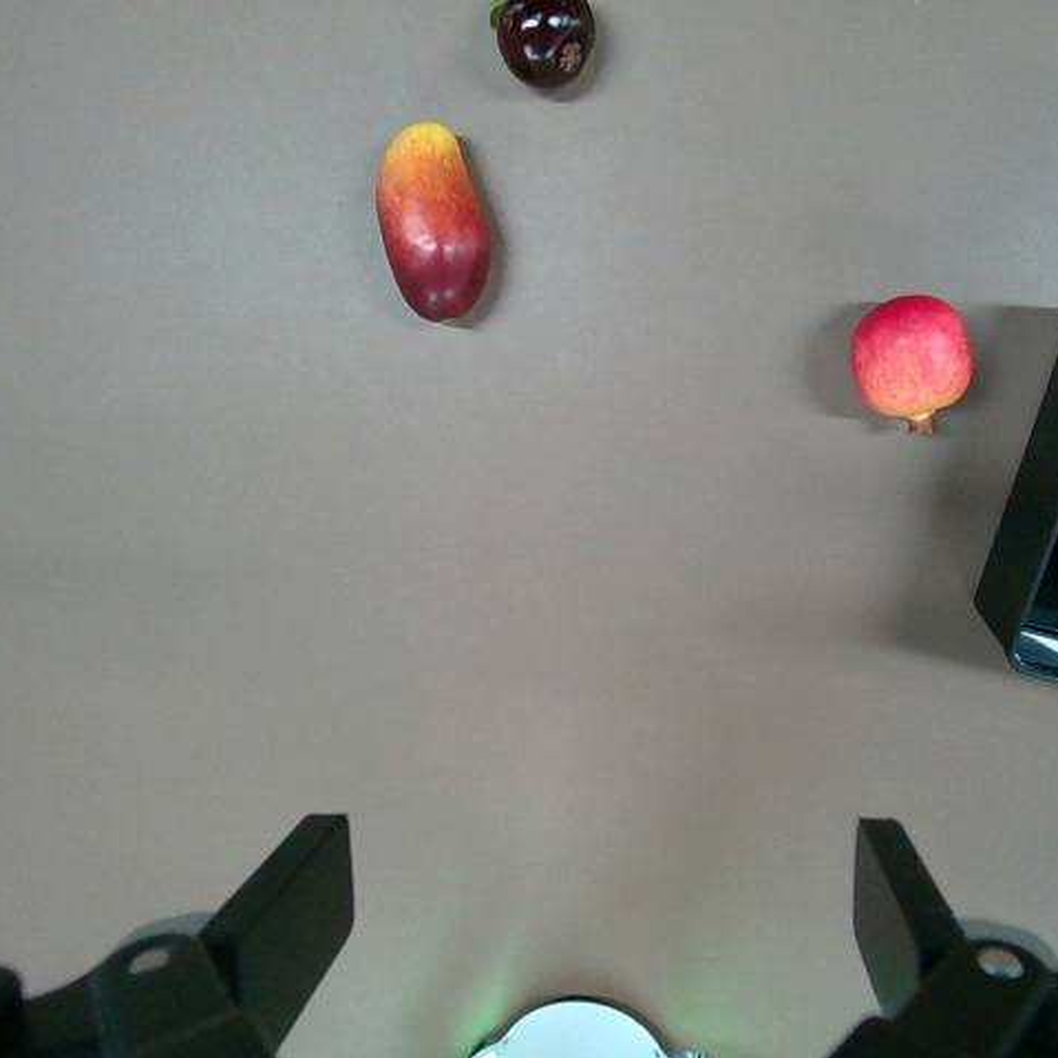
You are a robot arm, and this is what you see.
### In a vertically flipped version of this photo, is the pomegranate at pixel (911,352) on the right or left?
right

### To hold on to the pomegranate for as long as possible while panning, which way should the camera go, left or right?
right

